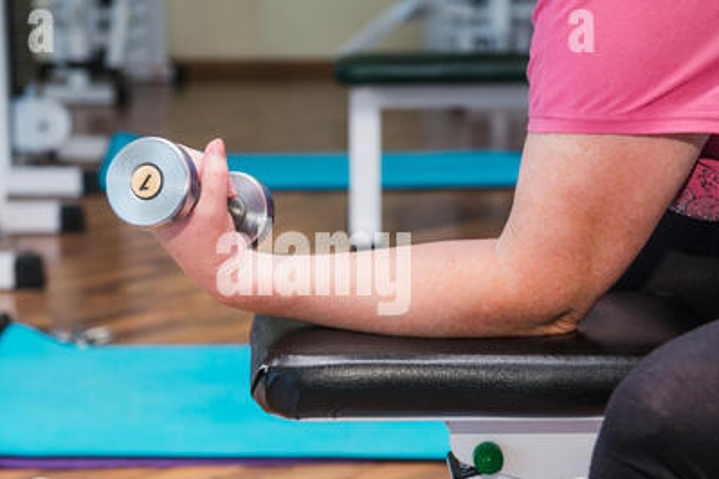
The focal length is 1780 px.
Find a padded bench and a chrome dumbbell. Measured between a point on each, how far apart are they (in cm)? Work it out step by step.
Padded bench: pixel (474, 400), depth ~ 138.6 cm
Chrome dumbbell: pixel (177, 189), depth ~ 130.3 cm
Difference across the image ~ 27.6 cm
Depth difference = 138.6 - 130.3 = 8.3 cm
Straight-line distance = sqrt(difference across the image**2 + depth difference**2) = sqrt(27.6**2 + 8.3**2) = 28.8 cm
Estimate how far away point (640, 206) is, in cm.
132.1
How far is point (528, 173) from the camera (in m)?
1.327
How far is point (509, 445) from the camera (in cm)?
144.2
